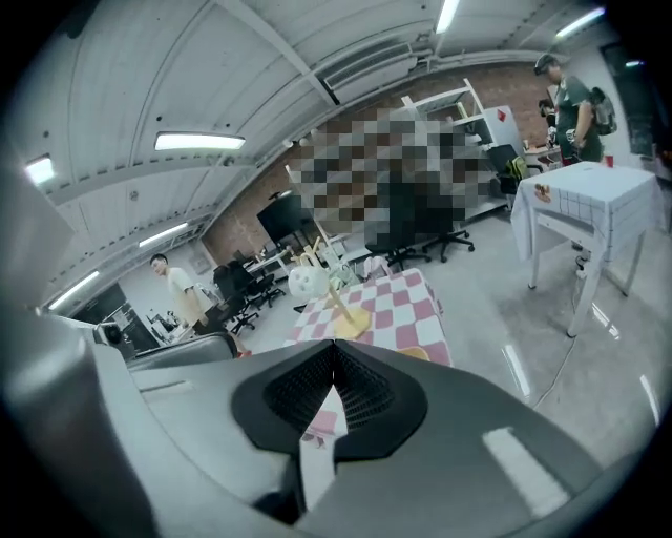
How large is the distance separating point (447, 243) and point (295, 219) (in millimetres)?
2503

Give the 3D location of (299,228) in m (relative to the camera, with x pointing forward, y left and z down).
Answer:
(2.959, 0.702, -0.698)

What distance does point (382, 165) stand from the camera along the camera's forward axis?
216.7cm

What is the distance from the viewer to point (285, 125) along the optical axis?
2218 millimetres

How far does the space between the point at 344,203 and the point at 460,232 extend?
1711mm

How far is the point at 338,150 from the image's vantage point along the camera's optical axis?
218.3cm

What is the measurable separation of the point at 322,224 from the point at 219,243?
3818 millimetres

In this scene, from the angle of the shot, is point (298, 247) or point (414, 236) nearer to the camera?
point (414, 236)

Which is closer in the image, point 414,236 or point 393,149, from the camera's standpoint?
point 414,236

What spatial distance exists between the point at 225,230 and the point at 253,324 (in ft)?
10.09

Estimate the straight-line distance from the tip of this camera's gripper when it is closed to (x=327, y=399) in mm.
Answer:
392

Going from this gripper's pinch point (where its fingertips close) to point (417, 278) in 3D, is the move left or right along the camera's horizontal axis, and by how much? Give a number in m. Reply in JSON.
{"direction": "right", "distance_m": 0.341}

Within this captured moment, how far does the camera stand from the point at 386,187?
1.76 m

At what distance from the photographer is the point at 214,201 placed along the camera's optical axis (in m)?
3.57

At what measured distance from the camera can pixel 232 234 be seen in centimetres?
399.6

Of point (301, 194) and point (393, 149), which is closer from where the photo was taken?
point (393, 149)

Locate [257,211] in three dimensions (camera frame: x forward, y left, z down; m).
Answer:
(3.421, 1.855, -1.255)

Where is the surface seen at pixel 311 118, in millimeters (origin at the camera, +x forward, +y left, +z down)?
(2321, 468, -2745)

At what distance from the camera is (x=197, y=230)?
435.1cm

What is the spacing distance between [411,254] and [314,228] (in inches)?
78.64

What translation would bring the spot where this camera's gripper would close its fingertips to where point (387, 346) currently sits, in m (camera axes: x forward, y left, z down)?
(0.315, -0.158, 0.185)

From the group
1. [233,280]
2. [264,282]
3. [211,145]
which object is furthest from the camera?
[264,282]

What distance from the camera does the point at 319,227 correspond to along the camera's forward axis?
2506mm

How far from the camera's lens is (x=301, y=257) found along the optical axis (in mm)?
460

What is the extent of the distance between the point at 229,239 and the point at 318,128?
3748mm

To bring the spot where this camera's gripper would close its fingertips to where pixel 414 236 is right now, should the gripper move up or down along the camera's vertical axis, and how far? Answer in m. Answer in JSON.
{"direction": "up", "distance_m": 0.359}

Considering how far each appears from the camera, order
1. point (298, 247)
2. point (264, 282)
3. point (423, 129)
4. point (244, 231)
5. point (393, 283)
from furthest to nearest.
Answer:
point (244, 231)
point (298, 247)
point (264, 282)
point (423, 129)
point (393, 283)
